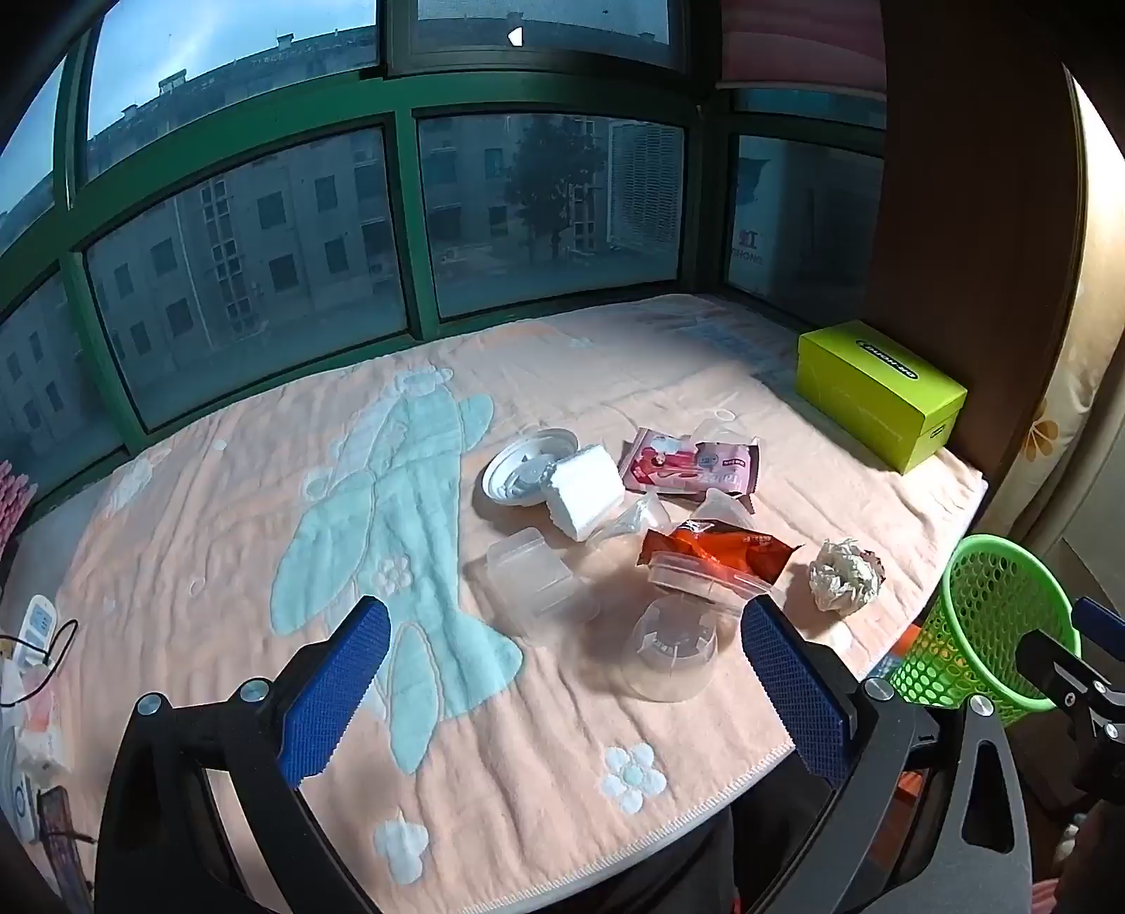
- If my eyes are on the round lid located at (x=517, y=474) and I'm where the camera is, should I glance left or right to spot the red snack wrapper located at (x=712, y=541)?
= right
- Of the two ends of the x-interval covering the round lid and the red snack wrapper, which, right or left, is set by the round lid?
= left
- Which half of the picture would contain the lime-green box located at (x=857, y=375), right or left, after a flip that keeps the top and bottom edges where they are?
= left
